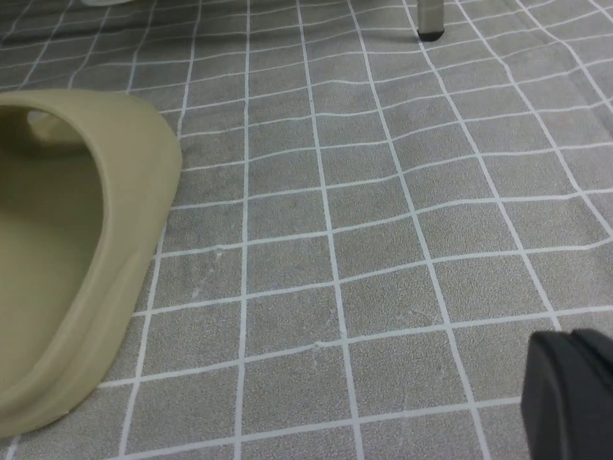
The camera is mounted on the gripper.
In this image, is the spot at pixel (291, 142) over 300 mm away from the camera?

yes

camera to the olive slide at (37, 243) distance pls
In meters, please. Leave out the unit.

0.322

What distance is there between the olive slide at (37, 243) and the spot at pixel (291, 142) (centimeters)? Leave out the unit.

16.5

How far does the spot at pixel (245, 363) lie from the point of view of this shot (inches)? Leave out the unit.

10.6

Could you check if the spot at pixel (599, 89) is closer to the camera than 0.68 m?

yes

